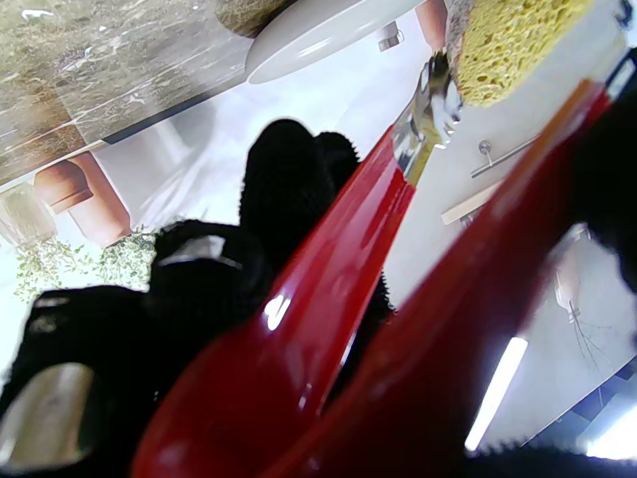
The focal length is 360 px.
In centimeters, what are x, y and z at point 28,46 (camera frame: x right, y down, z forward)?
(-15.0, -9.9, 17.3)

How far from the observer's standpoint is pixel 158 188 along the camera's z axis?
64.1 centimetres

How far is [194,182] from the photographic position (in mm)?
663

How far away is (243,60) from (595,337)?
113.6 centimetres

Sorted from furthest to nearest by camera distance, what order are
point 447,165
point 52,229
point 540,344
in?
point 540,344
point 447,165
point 52,229

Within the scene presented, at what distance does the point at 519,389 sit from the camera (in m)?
0.983

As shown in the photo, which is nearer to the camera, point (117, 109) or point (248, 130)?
point (117, 109)

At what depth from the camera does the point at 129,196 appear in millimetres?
625

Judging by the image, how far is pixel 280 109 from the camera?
2.286 feet

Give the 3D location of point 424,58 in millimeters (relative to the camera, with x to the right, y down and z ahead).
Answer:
(222, -381, 782)

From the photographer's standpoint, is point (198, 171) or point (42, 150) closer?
point (42, 150)

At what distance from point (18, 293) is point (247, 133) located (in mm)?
496

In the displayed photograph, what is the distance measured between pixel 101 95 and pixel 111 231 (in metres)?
0.380

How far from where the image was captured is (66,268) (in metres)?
0.607

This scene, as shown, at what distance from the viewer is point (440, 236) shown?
0.816 meters

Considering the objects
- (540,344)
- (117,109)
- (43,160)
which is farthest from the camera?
(540,344)

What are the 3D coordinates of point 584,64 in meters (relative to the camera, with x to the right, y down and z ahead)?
(0.601, -0.397, 0.867)

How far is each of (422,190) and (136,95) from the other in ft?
1.928

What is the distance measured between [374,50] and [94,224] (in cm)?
63.6

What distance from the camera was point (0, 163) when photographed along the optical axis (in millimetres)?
363

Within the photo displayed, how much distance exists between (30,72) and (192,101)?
1.426ft

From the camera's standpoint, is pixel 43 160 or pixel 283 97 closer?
pixel 43 160

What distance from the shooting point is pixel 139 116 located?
492mm
